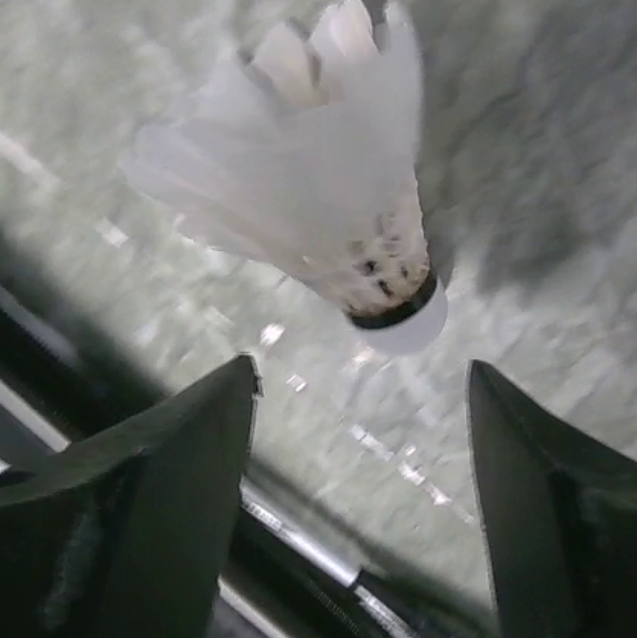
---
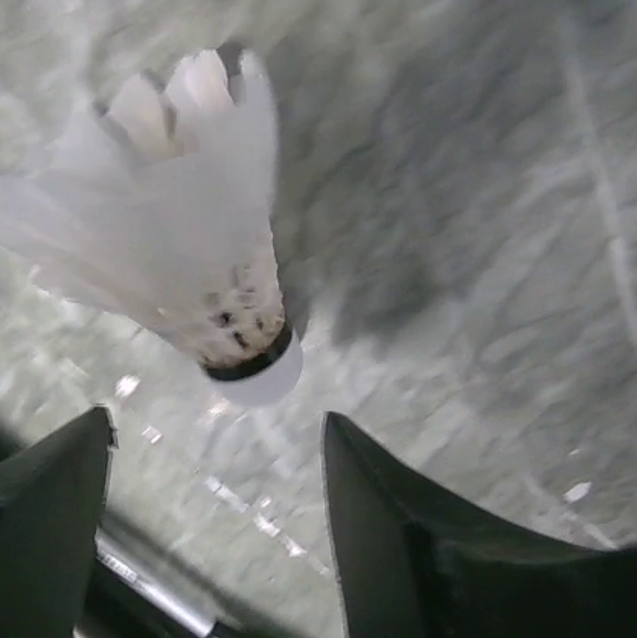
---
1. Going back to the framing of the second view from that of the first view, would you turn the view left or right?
right
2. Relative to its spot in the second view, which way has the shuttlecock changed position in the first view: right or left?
right
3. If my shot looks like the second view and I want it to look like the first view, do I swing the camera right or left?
left
